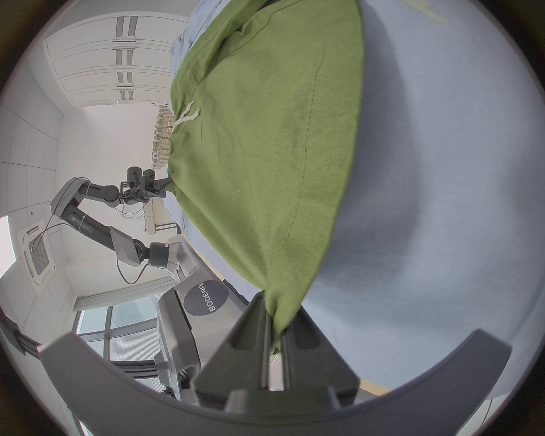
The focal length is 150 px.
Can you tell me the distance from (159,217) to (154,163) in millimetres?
3064

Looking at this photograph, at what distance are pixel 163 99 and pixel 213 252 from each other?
2637 mm

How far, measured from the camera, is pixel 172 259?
0.395 metres

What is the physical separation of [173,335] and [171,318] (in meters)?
0.031

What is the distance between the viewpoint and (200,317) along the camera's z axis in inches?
7.05

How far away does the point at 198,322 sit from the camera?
0.170 m

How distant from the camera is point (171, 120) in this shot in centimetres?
42.5

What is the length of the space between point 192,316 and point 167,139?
574mm

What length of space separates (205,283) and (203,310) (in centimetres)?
5.9

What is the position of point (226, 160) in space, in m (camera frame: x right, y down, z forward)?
(-0.049, -0.061, 0.147)

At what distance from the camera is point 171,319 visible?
0.562 ft

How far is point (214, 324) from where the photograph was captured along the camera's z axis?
17.0 centimetres

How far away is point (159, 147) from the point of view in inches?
16.51

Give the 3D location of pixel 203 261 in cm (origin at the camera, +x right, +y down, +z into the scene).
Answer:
(-16.6, 10.6, 33.0)

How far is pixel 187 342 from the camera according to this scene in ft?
0.463

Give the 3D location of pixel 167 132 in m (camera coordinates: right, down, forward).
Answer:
(-0.385, -0.312, 0.419)

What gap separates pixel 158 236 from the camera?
273.1 centimetres

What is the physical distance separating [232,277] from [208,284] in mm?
74
